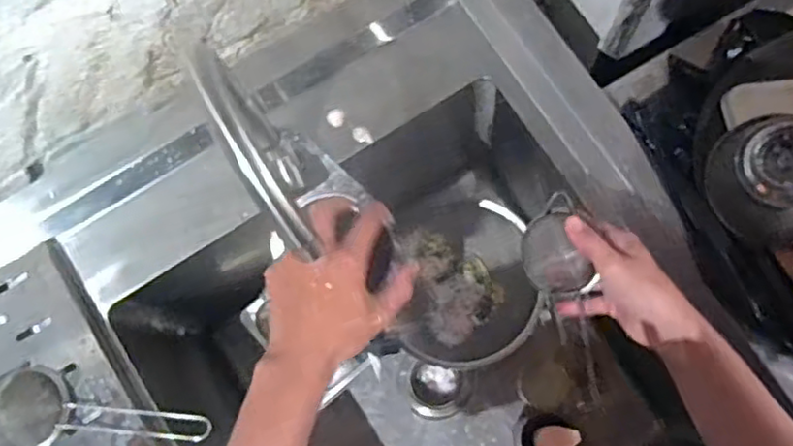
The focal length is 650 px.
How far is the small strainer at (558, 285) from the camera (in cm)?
60.2
